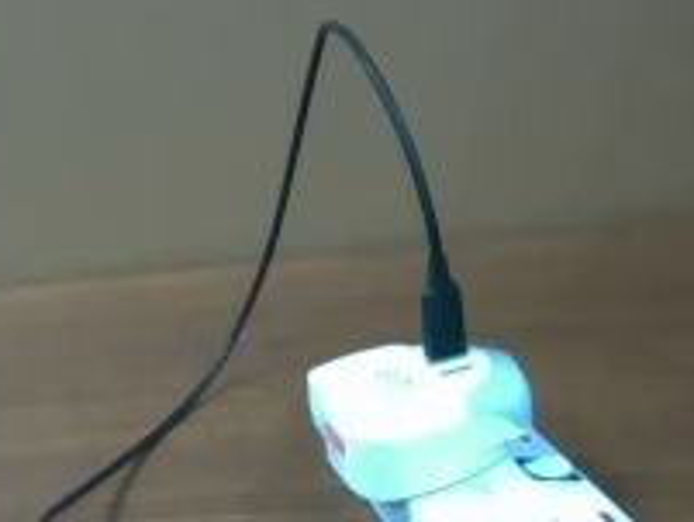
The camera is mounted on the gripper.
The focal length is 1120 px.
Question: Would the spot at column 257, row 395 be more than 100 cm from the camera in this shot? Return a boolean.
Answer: False

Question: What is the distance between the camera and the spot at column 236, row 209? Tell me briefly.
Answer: The spot at column 236, row 209 sits about 62.4 cm away.

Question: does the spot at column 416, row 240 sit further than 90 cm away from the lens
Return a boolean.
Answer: False

